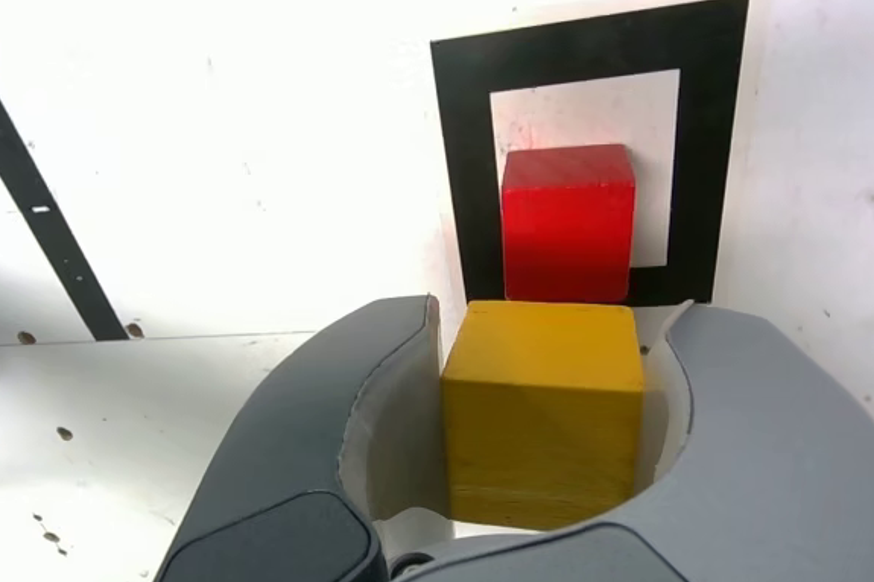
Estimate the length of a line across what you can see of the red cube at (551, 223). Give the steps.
True span: about 3.9 cm
Edges: (502, 223), (631, 223)
Span in pixels = 631 - 502 = 129 px
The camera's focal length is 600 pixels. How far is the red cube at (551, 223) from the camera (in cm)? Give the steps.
Distance from the camera = focal length * true span / span in pixels = 600 * 3.9 / 129 = 18.1 cm
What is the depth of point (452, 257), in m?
0.24
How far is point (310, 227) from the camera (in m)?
0.24
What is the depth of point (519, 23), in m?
0.19
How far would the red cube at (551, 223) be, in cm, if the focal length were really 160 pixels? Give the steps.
Distance from the camera = focal length * true span / span in pixels = 160 * 3.9 / 129 = 4.8 cm
